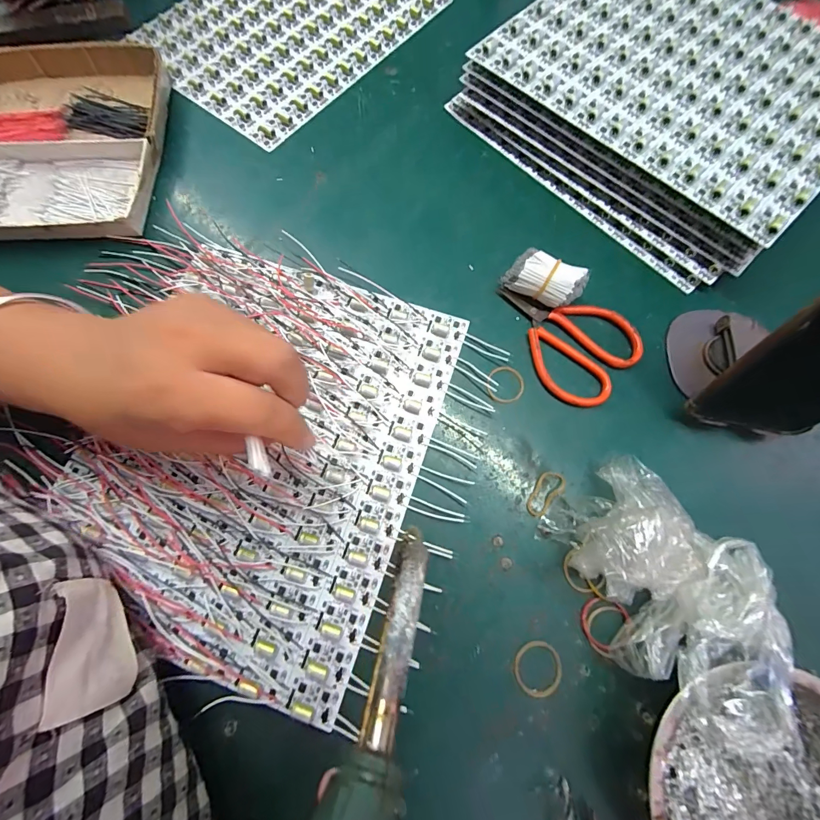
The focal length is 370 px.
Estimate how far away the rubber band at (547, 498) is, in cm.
25.6
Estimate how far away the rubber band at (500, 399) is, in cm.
28.2
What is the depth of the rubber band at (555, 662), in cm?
22.7
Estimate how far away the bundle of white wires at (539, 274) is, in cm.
28.7
